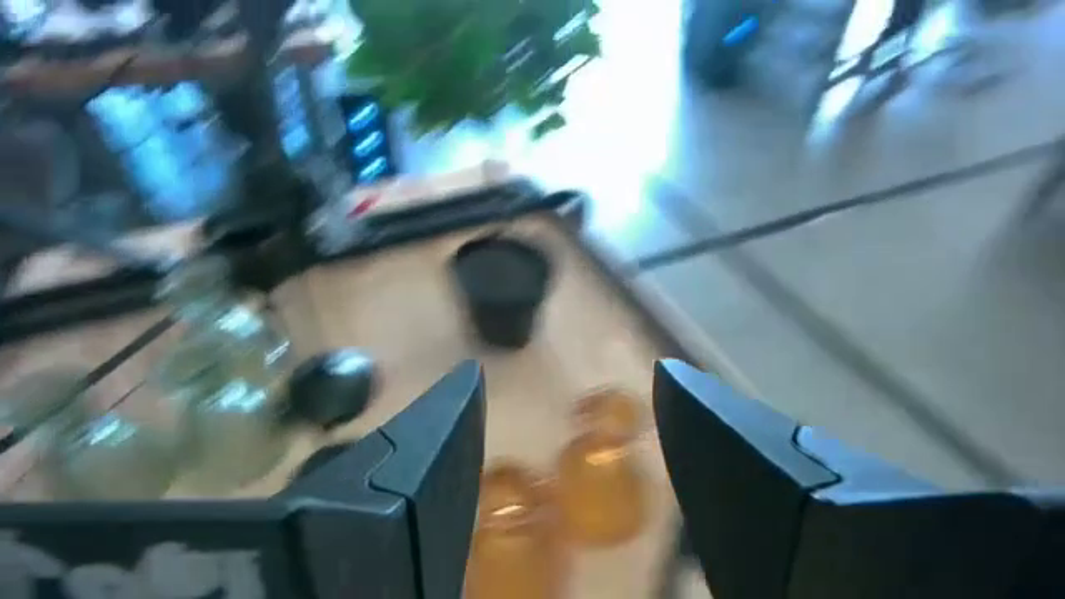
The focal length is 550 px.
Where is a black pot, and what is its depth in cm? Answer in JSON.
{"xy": [501, 267], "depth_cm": 62.0}
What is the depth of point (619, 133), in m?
2.999
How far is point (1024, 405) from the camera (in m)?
1.666
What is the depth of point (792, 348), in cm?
182.3
